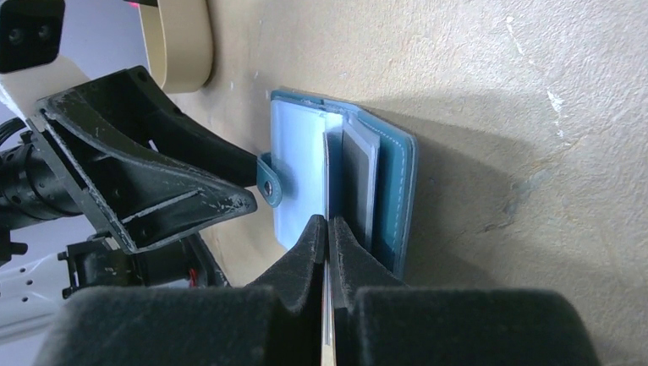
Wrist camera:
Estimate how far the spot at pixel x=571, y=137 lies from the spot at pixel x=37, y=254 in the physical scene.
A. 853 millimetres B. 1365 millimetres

A. 853 millimetres

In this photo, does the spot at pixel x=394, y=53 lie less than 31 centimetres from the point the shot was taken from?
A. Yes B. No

A. Yes

